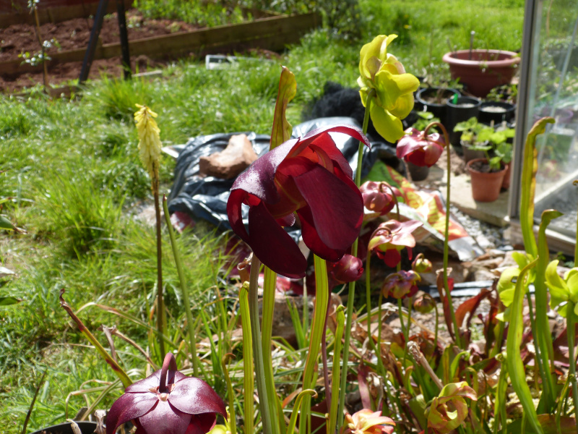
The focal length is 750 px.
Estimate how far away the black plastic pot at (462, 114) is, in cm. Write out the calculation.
Edge pixels: (464, 95), (456, 145)
True span ≈ 21.6 cm
Apparent span = √((464 − 456)² + (145 − 95)²) = 51 px
Distance from the camera = focal length × true span ÷ apparent span = 750 × 21.6 ÷ 51 = 317.6 cm
